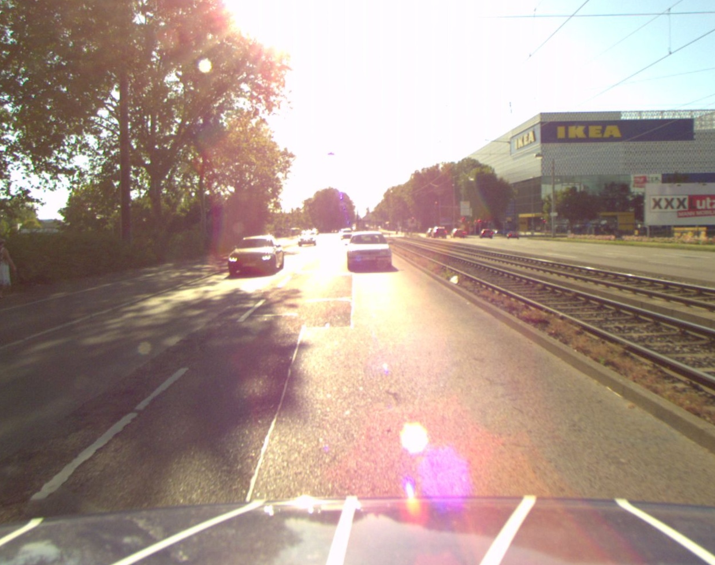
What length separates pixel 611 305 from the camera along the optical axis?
11506 millimetres

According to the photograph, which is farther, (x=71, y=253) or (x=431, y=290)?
(x=71, y=253)

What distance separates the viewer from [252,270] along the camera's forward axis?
1975 cm

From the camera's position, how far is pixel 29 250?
15.8 metres

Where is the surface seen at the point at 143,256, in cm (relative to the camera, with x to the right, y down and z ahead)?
(-984, -124, 2395)

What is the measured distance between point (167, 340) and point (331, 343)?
2810mm

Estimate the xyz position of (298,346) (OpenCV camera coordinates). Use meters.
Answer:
(-0.86, 0.89, 7.62)

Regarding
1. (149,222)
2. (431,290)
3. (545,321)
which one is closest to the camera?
(545,321)

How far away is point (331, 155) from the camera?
42141 millimetres

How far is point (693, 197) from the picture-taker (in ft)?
173

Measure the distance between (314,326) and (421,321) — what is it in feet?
6.08

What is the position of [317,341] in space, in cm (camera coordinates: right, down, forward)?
(-61, 86, 793)

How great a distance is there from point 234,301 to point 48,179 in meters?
9.65

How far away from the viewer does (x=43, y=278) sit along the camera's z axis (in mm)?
15843

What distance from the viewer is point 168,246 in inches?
1085

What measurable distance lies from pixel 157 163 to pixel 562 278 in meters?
23.4

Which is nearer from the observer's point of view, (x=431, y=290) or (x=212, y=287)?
(x=431, y=290)

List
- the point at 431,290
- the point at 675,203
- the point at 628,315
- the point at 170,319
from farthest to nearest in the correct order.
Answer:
the point at 675,203, the point at 431,290, the point at 170,319, the point at 628,315

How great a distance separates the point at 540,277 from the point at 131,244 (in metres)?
17.2

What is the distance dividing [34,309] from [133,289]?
395 centimetres

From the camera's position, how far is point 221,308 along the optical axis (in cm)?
1171

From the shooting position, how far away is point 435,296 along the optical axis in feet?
40.2

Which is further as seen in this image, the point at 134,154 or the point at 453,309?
the point at 134,154
